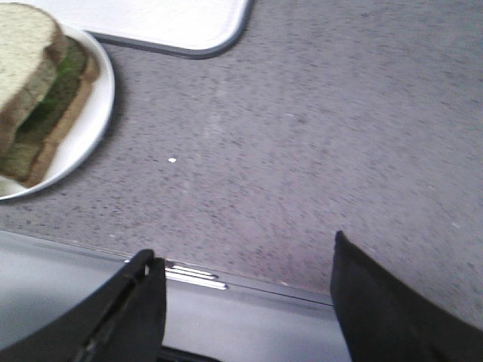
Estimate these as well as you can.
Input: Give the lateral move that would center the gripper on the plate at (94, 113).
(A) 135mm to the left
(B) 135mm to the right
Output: (A)
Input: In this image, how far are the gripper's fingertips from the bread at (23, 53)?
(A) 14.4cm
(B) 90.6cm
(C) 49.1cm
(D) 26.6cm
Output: (D)
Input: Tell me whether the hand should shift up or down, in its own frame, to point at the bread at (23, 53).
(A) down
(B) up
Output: (B)
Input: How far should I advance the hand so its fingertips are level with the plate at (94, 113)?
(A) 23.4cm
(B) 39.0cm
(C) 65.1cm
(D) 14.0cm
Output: (A)
